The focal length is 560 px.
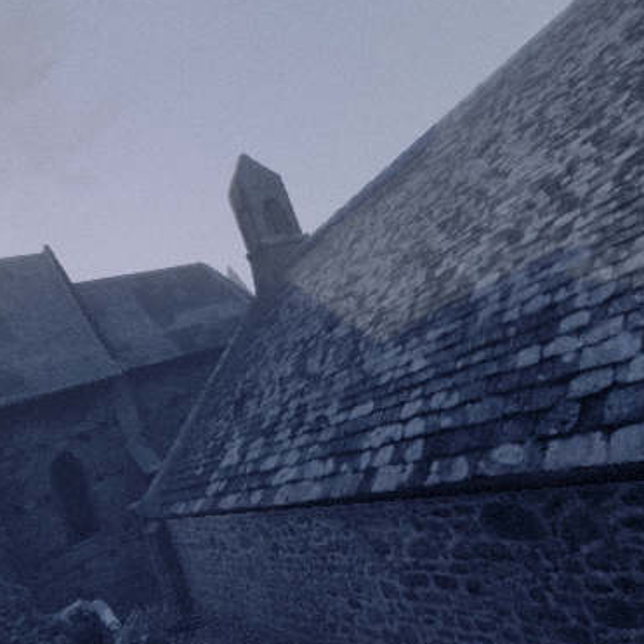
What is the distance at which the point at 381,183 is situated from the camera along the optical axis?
1431 centimetres

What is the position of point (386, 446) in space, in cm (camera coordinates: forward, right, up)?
(688, 80, -157)

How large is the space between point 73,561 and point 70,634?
4.92 m

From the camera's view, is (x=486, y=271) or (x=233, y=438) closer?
(x=486, y=271)

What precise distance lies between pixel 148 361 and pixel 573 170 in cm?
1472

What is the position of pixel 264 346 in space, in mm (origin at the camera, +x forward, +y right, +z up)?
(14628, -1506, -664)

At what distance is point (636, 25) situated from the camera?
7.89m

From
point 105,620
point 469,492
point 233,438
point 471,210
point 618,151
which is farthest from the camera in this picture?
point 233,438

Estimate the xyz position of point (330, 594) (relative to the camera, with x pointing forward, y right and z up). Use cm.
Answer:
(826, 13, -412)

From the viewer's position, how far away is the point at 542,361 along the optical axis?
212 inches

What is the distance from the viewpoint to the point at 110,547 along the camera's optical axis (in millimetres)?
15913

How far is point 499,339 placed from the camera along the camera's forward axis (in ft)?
20.3

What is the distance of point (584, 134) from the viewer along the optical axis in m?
7.19

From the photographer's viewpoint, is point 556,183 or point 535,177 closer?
point 556,183

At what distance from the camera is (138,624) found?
14624 millimetres

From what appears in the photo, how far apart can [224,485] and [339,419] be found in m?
3.98

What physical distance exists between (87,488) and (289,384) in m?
8.98

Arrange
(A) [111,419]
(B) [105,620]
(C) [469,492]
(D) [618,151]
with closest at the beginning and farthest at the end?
1. (C) [469,492]
2. (D) [618,151]
3. (B) [105,620]
4. (A) [111,419]

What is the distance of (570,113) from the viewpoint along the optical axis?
310 inches

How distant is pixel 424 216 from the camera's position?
10227 mm

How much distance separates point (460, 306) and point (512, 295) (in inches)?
37.0

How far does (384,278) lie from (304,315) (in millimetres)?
3436

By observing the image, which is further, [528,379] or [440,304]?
[440,304]
